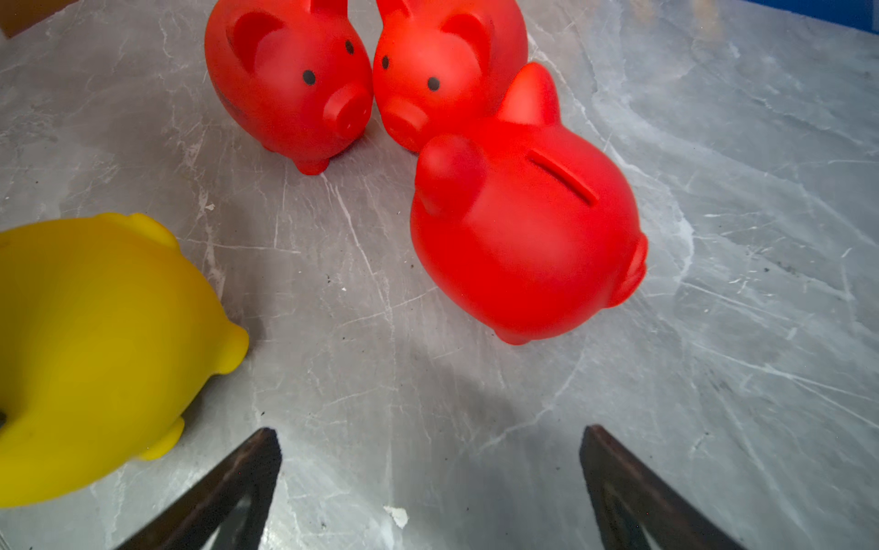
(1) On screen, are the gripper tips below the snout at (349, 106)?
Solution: yes
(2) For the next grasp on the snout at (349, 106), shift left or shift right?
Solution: left
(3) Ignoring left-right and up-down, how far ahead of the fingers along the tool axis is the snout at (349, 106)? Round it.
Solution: 17 cm
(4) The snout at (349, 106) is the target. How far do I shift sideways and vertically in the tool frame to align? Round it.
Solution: 6 cm to the left; 9 cm up
